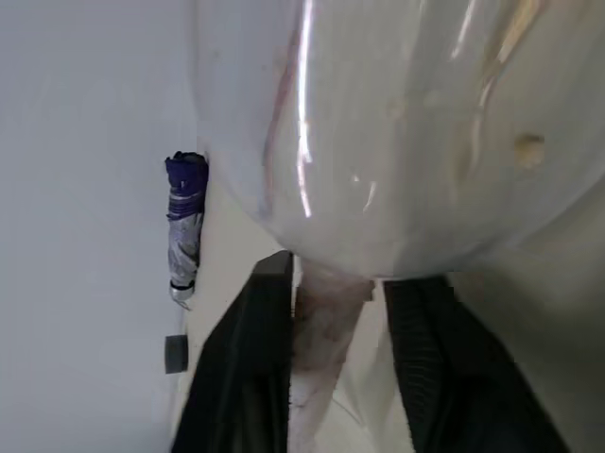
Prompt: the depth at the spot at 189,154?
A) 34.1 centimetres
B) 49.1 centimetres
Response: B) 49.1 centimetres

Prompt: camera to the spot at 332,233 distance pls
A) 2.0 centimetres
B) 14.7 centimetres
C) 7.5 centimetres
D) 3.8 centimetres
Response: C) 7.5 centimetres

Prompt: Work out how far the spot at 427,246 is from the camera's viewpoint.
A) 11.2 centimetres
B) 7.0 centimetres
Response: B) 7.0 centimetres

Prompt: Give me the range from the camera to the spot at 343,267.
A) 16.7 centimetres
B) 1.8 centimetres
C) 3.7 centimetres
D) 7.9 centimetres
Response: D) 7.9 centimetres

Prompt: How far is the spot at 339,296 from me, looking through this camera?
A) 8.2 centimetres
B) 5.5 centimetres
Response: A) 8.2 centimetres

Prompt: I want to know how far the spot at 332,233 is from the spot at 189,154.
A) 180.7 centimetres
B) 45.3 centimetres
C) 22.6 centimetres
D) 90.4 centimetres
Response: B) 45.3 centimetres

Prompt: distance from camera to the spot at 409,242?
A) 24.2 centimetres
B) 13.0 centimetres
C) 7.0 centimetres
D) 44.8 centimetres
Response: C) 7.0 centimetres

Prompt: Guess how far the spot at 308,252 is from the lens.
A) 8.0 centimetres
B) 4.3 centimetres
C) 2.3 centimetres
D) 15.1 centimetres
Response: A) 8.0 centimetres

